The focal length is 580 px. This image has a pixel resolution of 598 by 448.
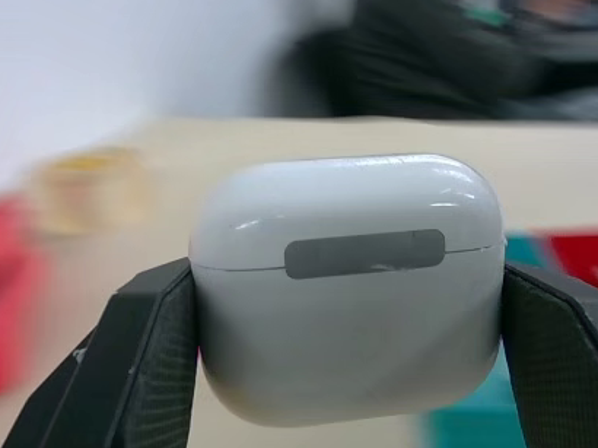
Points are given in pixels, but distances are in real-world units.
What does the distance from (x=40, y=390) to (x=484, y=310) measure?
0.07 m

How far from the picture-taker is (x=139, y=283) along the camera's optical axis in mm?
88

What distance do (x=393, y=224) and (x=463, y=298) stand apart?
0.02 metres

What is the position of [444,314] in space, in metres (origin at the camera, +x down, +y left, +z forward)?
(0.014, -0.023, 0.089)

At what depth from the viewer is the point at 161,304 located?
0.263ft

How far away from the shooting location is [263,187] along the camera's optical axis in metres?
0.09

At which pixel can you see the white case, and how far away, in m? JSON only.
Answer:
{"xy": [346, 285], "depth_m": 0.088}

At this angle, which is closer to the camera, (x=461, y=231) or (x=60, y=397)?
(x=60, y=397)

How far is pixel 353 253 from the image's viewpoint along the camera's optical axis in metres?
0.09

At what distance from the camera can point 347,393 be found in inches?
3.49

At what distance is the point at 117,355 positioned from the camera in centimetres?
6.8

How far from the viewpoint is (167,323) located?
79 millimetres

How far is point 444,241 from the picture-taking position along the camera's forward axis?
3.49 inches

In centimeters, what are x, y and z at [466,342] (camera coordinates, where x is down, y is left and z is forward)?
(1.9, -2.6, 9.0)

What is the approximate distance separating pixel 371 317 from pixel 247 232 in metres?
0.02

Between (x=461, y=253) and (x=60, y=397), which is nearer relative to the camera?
(x=60, y=397)

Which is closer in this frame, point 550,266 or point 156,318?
point 156,318
